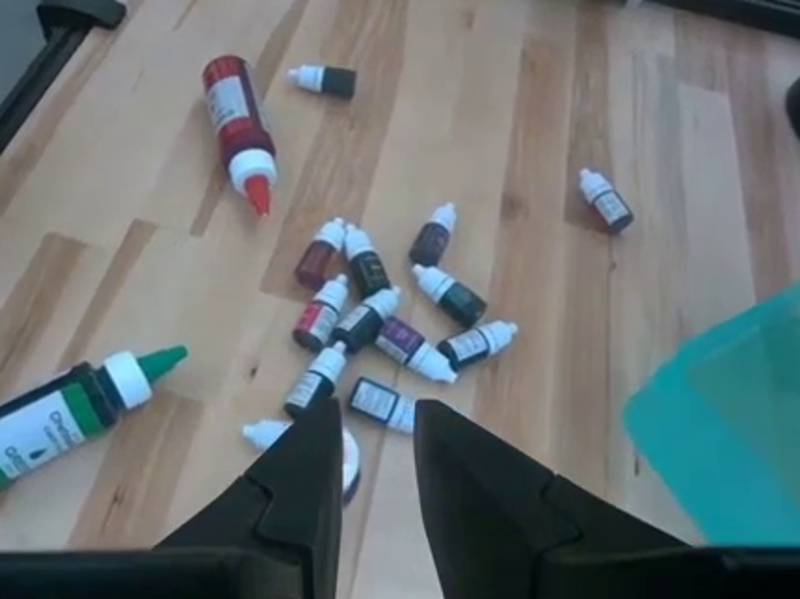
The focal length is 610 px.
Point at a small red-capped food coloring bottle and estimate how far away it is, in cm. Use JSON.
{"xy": [233, 101], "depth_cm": 37.7}
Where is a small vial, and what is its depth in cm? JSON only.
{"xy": [456, 298], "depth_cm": 34.7}
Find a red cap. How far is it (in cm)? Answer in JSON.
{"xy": [257, 183], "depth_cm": 36.3}
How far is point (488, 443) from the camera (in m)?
0.086
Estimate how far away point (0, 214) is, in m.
0.360
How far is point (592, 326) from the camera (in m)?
0.368
